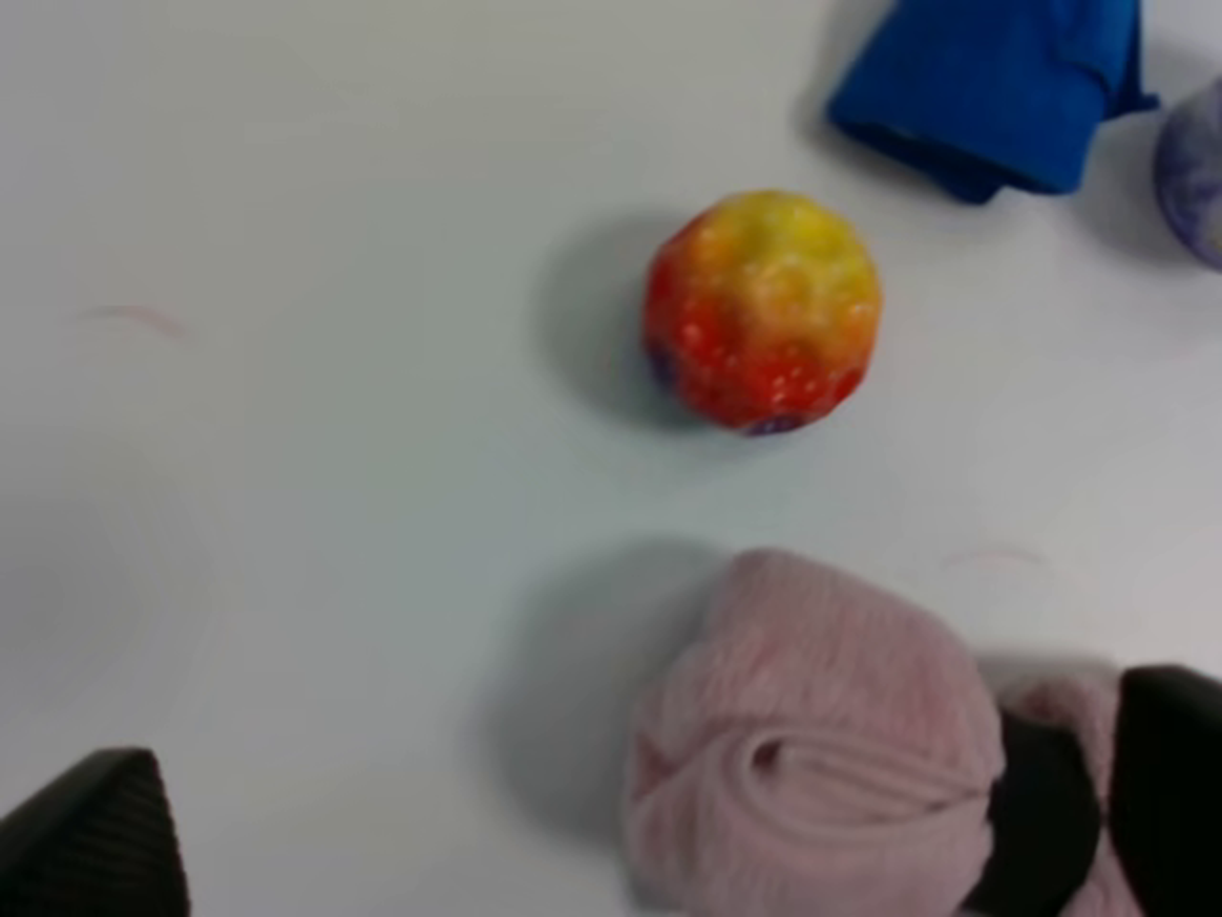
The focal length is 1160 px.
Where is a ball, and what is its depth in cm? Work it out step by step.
Location: (764, 310)
Endpoints: (671, 384), (862, 241)
Size in pixels = √((862 - 671)² + (384 - 241)²) = 239 px
True size ≈ 6.8 cm
Depth = focal length · true size / size in pixels = 1160 · 6.8 / 239 = 33.0 cm
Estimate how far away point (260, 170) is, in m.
0.381
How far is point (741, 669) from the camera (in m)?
0.291
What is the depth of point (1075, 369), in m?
0.382
